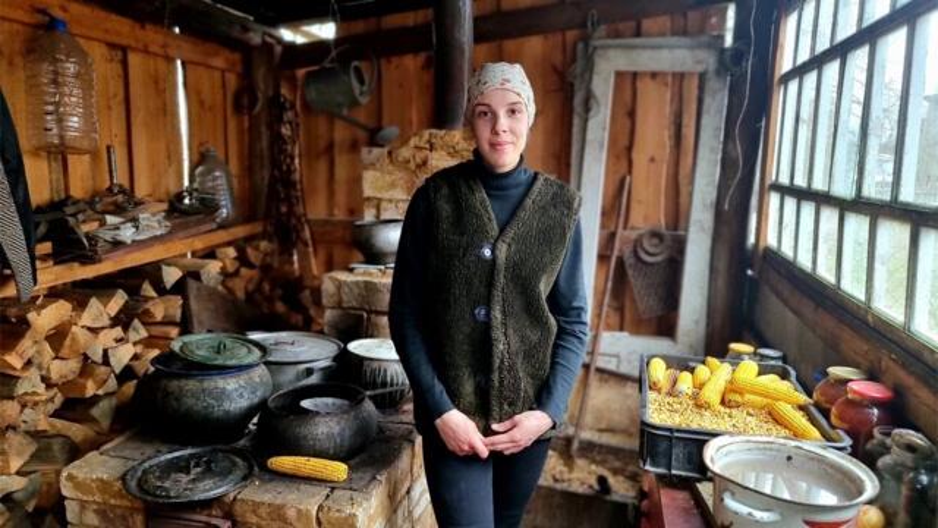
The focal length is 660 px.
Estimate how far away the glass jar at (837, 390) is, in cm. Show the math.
Edge pixels: (815, 405), (858, 369)
Real span ≈ 18.3 cm
Span in pixels = √((858 - 815)² + (405 - 369)²) = 56 px
Distance = focal length · real span / span in pixels = 660 · 18.3 / 56 = 215.7 cm
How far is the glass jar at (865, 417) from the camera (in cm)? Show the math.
Edge pixels: (884, 384), (843, 431)
Real span ≈ 18.6 cm
Span in pixels = √((884 - 843)² + (431 - 384)²) = 62 px
Distance = focal length · real span / span in pixels = 660 · 18.6 / 62 = 198.0 cm
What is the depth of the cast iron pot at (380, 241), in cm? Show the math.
Edge pixels: (352, 234), (400, 234)
Real span ≈ 24.6 cm
Span in pixels = 400 - 352 = 48 px
Distance = focal length · real span / span in pixels = 660 · 24.6 / 48 = 338.3 cm
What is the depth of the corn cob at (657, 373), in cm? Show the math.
Edge pixels: (657, 356), (657, 390)
Real span ≈ 12.0 cm
Span in pixels = 390 - 356 = 34 px
Distance = focal length · real span / span in pixels = 660 · 12.0 / 34 = 232.9 cm
